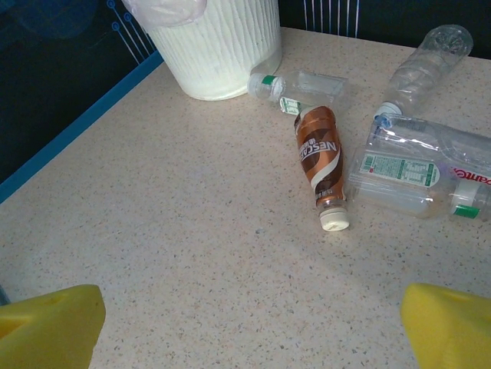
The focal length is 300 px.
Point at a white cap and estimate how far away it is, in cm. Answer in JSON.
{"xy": [333, 218], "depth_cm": 34.3}
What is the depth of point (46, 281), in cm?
42.9
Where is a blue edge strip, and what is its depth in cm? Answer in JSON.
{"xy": [33, 165], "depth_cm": 60.5}
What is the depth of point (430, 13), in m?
0.472
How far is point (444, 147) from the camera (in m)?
0.335
